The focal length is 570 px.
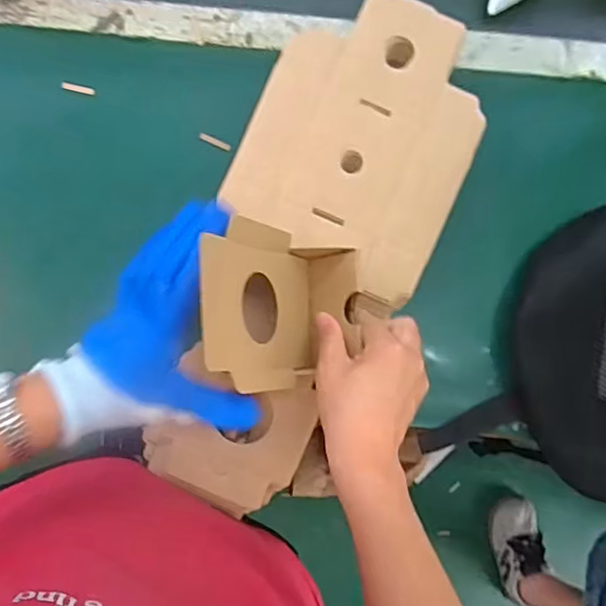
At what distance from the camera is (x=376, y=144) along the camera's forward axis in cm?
55.3

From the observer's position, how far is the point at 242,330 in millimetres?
402

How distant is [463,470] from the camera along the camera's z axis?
137.2 cm

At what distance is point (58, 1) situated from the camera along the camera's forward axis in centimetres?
55.5

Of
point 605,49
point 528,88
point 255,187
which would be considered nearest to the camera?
point 255,187

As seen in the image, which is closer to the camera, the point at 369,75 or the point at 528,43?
the point at 369,75

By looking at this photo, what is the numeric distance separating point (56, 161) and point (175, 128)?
4.75 inches

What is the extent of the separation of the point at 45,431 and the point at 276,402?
0.696ft

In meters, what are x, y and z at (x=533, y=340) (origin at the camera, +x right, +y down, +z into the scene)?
(0.209, 0.040, 0.594)

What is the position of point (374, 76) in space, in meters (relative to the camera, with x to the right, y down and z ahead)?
(0.057, -0.200, 0.562)

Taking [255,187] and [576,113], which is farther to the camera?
[576,113]

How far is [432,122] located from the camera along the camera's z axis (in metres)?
0.57

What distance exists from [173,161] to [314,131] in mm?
138

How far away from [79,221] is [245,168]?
17.4 centimetres

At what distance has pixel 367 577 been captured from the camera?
1.204 feet

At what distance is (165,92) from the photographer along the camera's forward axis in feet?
1.86

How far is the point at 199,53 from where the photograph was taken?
0.58m

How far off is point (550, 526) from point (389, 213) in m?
1.09

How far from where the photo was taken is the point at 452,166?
0.56m

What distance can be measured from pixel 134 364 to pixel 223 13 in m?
0.39

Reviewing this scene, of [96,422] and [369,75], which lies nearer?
[96,422]

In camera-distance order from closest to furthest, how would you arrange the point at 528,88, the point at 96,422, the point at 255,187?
the point at 96,422 < the point at 255,187 < the point at 528,88

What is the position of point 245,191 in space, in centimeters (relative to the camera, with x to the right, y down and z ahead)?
(-5.5, -9.7, 52.0)
